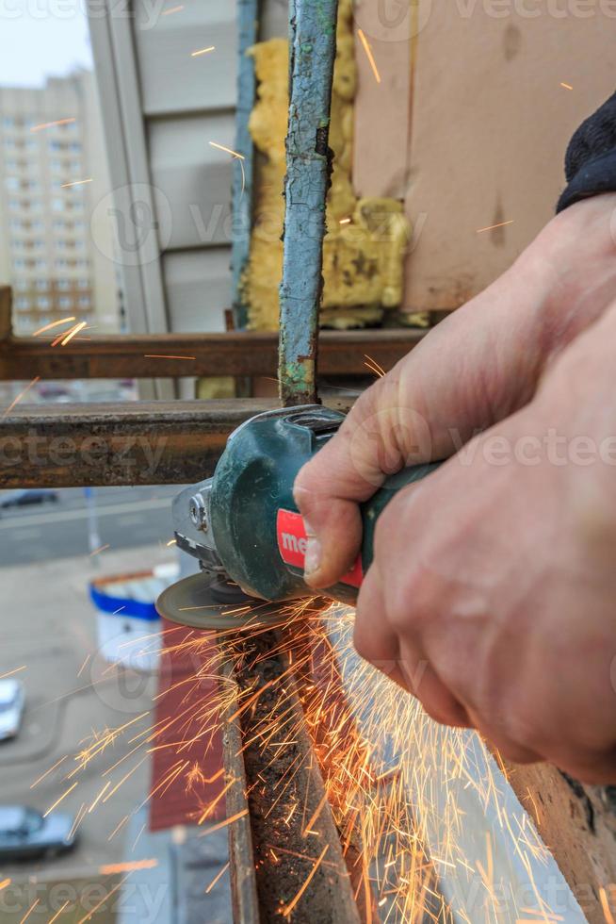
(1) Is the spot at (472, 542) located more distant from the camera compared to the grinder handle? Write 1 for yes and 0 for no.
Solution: 0
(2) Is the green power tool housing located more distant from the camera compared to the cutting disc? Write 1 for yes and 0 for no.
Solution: 0
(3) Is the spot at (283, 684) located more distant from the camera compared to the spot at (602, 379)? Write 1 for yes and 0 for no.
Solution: 1
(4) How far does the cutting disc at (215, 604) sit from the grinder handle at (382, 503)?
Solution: Approx. 17.4 centimetres
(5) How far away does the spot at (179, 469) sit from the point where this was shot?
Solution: Approx. 55.2 centimetres
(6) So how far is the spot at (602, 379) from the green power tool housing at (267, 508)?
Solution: Approx. 21.7 centimetres
